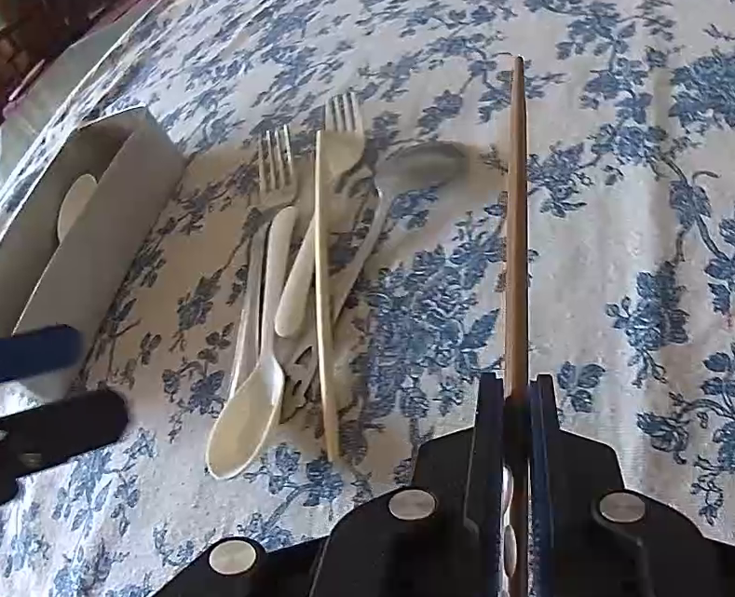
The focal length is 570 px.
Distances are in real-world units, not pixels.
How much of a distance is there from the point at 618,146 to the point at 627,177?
0.021 metres

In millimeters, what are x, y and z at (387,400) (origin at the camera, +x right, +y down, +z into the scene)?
(7, 40, 223)

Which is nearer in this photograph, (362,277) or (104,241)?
(362,277)

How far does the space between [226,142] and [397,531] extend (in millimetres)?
373

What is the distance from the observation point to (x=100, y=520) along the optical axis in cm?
25.8

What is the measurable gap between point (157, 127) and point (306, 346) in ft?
0.749

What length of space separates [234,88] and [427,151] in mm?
240

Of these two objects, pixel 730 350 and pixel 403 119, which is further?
pixel 403 119

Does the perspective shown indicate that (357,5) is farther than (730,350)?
Yes

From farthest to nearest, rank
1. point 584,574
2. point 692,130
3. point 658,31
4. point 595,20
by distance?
1. point 595,20
2. point 658,31
3. point 692,130
4. point 584,574

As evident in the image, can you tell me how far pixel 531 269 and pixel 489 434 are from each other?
13.9 centimetres

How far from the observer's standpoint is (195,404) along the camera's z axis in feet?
0.884

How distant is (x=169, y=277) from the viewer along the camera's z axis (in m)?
0.339

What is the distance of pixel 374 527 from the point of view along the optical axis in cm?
7.9

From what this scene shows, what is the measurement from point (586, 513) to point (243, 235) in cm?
27.9

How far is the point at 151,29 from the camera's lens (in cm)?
72.6

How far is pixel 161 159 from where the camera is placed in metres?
0.386

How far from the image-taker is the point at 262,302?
0.284 m

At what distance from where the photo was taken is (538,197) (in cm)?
24.6

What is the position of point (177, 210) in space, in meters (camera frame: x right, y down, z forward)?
(-0.133, -0.057, 0.379)

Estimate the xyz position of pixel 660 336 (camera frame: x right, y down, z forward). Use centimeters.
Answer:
(10.2, 1.5, 18.3)

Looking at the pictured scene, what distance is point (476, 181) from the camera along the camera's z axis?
0.879 feet

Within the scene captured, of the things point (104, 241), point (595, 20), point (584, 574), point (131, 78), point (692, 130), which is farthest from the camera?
point (131, 78)
